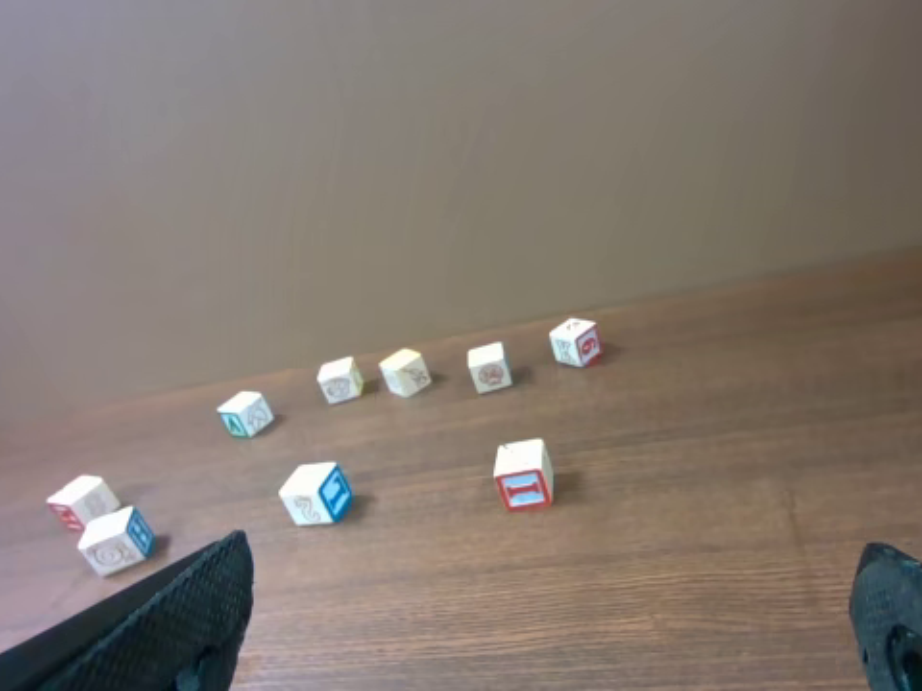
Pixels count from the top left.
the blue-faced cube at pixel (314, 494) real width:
0.05 m
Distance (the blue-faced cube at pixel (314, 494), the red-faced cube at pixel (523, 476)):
0.14 m
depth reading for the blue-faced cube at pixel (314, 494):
0.41 m
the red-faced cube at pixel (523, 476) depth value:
0.38 m
